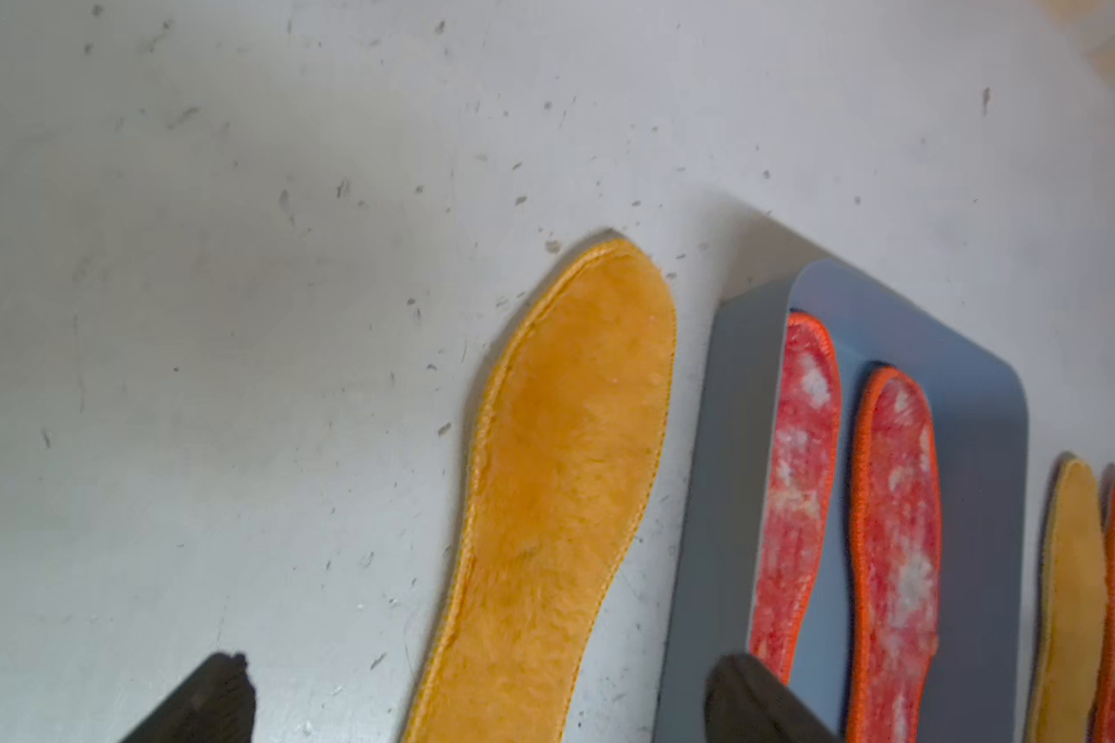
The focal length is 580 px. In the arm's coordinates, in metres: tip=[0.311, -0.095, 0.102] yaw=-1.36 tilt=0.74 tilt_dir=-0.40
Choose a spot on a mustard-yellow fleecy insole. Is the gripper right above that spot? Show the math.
Mustard-yellow fleecy insole: pixel (575, 406)
Spot straight below the gripper: (343, 565)
Offset right in the image ≈ 0.079 m
Offset up in the image ≈ 0.045 m
Image right, in the arm's axes = (cos(yaw), sin(yaw)) = (cos(-1.36), sin(-1.36)) = (0.209, -0.978)
Image up, in the arm's axes = (-sin(yaw), cos(yaw)) = (0.978, 0.209)
Move = offset right * image right + offset up * image up = 0.079 * (0.209, -0.978) + 0.045 * (0.978, 0.209) = (0.061, -0.068) m
New position = tip + move = (0.311, -0.095) + (0.061, -0.068) = (0.372, -0.163) m
Distance to move = sqrt(0.061^2 + (-0.068)^2) = 0.091 m
Lined up (within 0.02 m)? 0.091 >= 0.02, so no
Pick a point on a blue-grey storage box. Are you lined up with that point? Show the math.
Blue-grey storage box: pixel (879, 327)
Spot straight below the gripper: (343, 565)
Offset right in the image ≈ 0.247 m
Offset up in the image ≈ 0.082 m
Image right, in the arm's axes = (cos(yaw), sin(yaw)) = (cos(-1.36), sin(-1.36)) = (0.209, -0.978)
Image up, in the arm's axes = (-sin(yaw), cos(yaw)) = (0.978, 0.209)
Move = offset right * image right + offset up * image up = 0.247 * (0.209, -0.978) + 0.082 * (0.978, 0.209) = (0.132, -0.224) m
New position = tip + move = (0.311, -0.095) + (0.132, -0.224) = (0.443, -0.319) m
Distance to move = sqrt(0.132^2 + (-0.224)^2) = 0.260 m
Lined up (within 0.02 m)? 0.260 >= 0.02, so no
